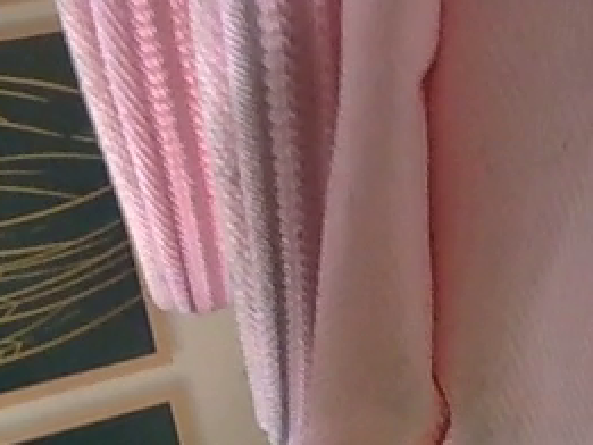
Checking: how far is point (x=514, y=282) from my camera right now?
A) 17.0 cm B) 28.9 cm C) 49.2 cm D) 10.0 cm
D) 10.0 cm
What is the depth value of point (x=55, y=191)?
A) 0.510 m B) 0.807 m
B) 0.807 m
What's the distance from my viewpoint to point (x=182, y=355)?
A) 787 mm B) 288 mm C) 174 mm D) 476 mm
A) 787 mm
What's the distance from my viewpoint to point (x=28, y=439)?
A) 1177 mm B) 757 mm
B) 757 mm
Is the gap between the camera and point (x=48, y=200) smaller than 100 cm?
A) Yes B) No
A) Yes
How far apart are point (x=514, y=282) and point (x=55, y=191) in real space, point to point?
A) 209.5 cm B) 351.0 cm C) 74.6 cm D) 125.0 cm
C) 74.6 cm
